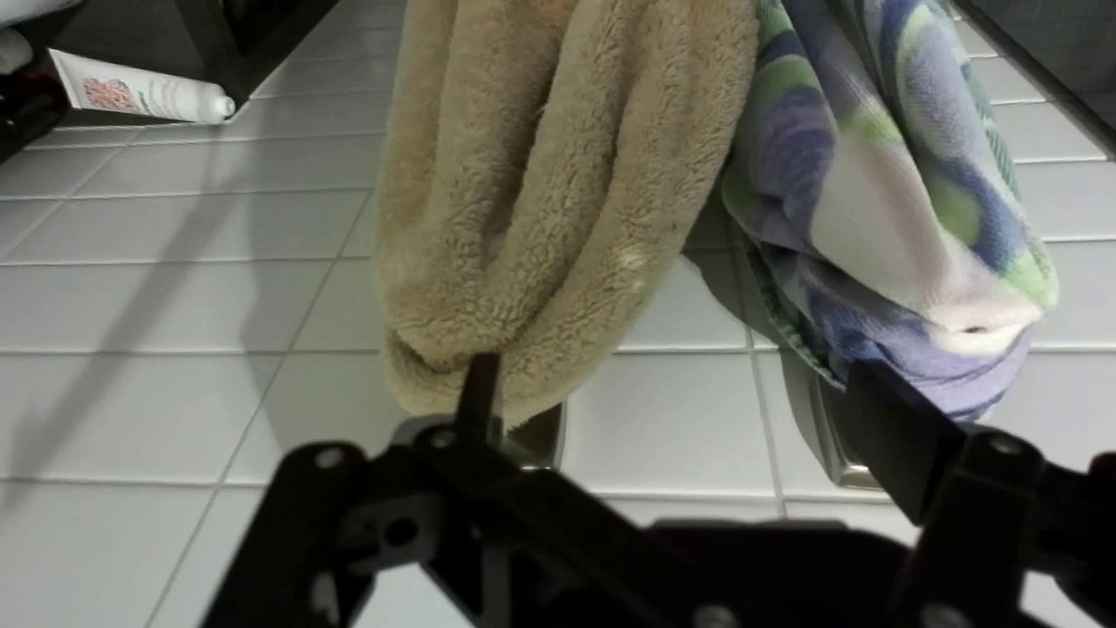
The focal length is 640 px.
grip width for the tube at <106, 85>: 1.4 inches
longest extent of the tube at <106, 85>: 5.4 inches
